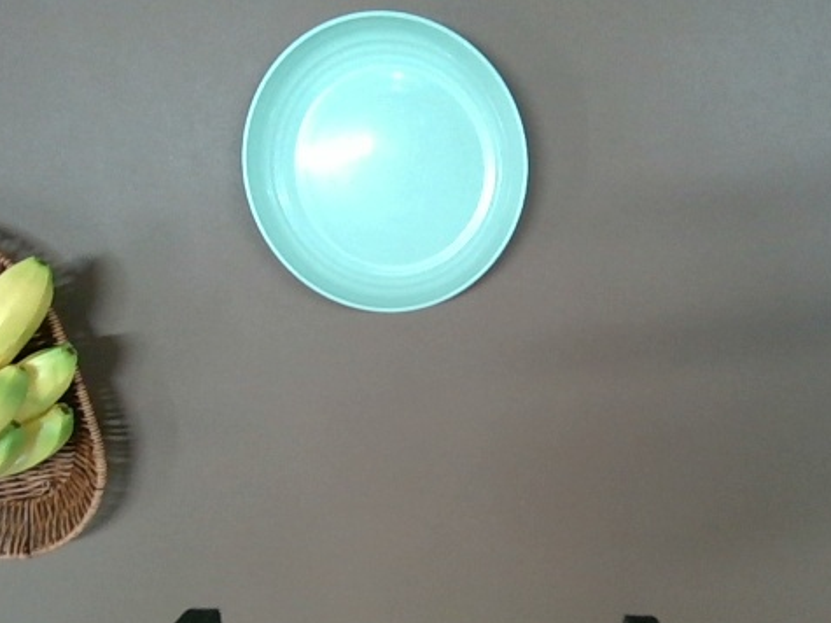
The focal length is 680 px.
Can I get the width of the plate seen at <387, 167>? 197 mm
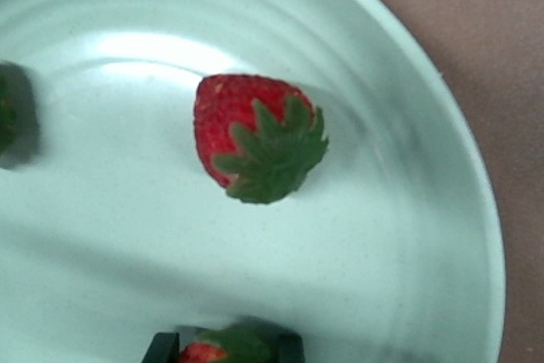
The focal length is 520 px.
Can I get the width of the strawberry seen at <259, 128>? 31 mm
